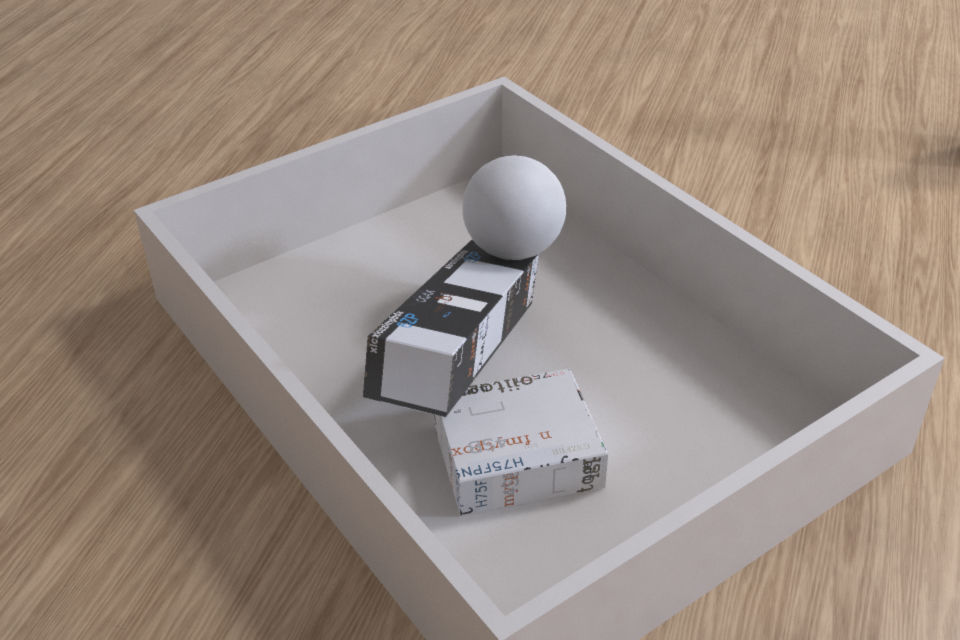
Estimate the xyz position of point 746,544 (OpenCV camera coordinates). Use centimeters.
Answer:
(13.8, 11.6, 57.3)

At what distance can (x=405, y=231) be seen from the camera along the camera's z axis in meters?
0.820

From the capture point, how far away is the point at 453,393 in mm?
593

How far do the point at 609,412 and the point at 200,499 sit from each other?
0.807 feet

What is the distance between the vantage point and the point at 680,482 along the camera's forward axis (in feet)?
2.067

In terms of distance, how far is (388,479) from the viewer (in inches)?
24.98

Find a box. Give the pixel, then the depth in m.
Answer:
(447, 331), 0.601 m

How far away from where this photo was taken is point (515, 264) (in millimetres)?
712

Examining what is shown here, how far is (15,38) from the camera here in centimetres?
107.8

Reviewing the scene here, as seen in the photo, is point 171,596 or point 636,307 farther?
point 636,307

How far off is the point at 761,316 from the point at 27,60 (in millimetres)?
736

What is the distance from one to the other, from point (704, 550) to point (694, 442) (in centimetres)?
11.7

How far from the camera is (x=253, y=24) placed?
3.594ft

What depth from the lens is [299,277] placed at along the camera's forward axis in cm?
77.9

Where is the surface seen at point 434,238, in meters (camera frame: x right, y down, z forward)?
(-0.033, -0.060, 0.813)

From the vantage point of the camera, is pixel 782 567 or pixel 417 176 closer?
pixel 782 567

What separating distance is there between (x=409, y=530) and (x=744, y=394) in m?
0.264

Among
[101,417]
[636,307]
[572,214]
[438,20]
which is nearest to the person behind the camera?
[101,417]
